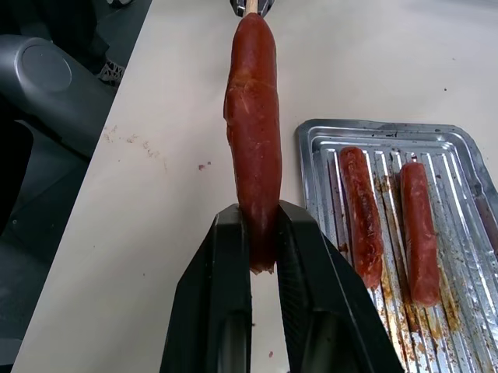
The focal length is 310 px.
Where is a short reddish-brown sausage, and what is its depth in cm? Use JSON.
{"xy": [254, 147], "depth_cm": 8.9}
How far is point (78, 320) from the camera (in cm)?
17.0
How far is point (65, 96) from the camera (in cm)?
36.0
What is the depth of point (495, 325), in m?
0.190
